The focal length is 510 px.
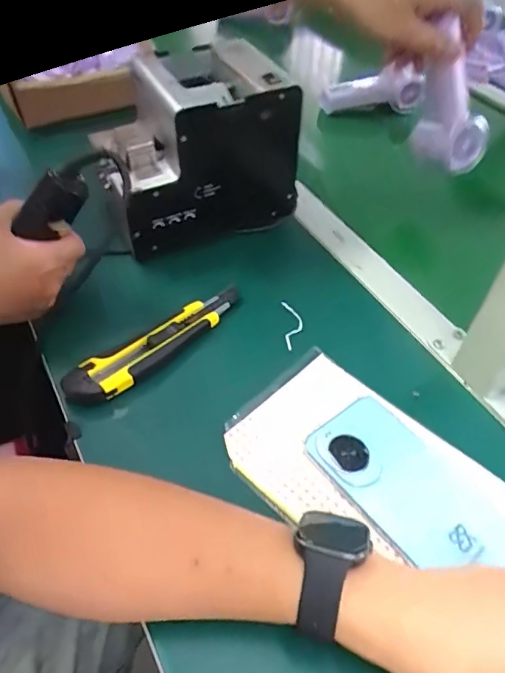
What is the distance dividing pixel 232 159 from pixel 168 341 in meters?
0.188

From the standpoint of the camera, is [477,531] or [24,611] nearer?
[477,531]

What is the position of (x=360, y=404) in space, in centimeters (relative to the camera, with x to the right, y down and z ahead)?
(8.4, 5.3, 40.0)

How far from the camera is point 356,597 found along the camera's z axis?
0.259 metres

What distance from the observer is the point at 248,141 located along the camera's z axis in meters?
0.483

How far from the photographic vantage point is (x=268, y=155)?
51.1 centimetres

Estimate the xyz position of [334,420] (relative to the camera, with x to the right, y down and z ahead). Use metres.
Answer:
(0.062, 0.064, 0.390)

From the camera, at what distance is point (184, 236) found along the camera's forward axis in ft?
1.733

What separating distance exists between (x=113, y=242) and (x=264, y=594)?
1.148 ft

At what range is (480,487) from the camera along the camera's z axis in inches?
14.19

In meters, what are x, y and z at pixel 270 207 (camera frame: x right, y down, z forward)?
(0.020, -0.141, 0.558)

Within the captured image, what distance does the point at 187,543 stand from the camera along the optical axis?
0.281 meters

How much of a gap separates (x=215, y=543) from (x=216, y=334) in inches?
8.36

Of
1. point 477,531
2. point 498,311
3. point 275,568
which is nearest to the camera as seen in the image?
point 275,568

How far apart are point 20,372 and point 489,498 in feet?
1.308

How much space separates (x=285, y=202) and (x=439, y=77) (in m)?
0.200

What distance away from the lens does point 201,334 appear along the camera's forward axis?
45.4 centimetres

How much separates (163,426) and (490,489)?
256 millimetres

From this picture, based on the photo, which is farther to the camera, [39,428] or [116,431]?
[39,428]

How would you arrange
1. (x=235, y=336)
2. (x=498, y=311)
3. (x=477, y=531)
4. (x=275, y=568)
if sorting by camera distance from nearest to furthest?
(x=275, y=568) < (x=477, y=531) < (x=498, y=311) < (x=235, y=336)

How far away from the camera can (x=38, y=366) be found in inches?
18.13

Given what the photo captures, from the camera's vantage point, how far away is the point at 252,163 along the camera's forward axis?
506 millimetres
